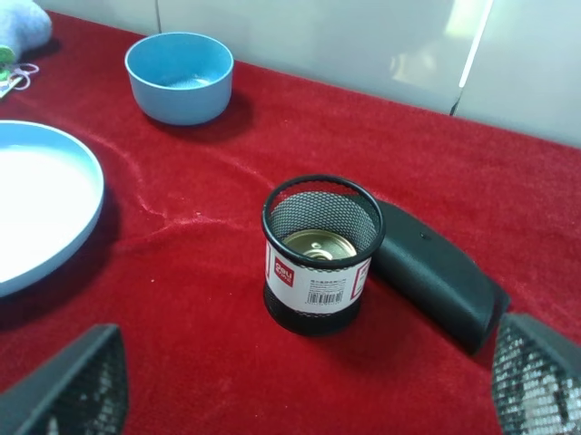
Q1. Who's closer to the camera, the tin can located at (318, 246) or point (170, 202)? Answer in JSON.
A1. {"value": "tin can located at (318, 246)"}

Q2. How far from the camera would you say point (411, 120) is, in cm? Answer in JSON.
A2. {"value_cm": 64.5}

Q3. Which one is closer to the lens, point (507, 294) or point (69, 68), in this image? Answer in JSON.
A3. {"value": "point (507, 294)"}

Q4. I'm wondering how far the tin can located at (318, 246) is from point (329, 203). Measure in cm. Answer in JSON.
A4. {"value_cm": 3.6}

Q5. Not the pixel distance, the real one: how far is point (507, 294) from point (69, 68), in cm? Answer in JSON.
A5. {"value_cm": 53.9}

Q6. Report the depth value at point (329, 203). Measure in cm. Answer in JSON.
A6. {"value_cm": 43.6}

